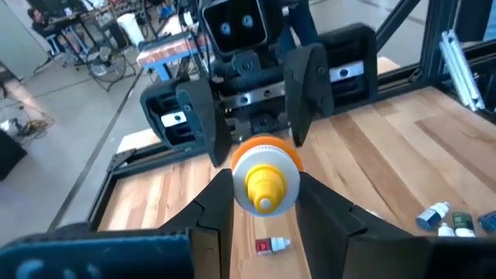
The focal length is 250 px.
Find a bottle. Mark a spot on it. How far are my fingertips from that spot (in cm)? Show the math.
Where the fingertips would meet: pixel (272, 185), depth: about 11.0 cm
Bottle: pixel (428, 220), depth: about 30.7 cm
Forward = object depth - fingertip depth = 30.7 - 11.0 = 19.7 cm
Right of the fingertips: about 21.1 cm
Down from the fingertips: about 7.9 cm
Total distance = sqrt(forward^2 + right^2 + down^2) = sqrt(19.7^2 + 21.1^2 + 7.9^2) = 29.9 cm
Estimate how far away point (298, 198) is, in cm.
9.5
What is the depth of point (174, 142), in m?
0.227
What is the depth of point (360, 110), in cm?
53.1
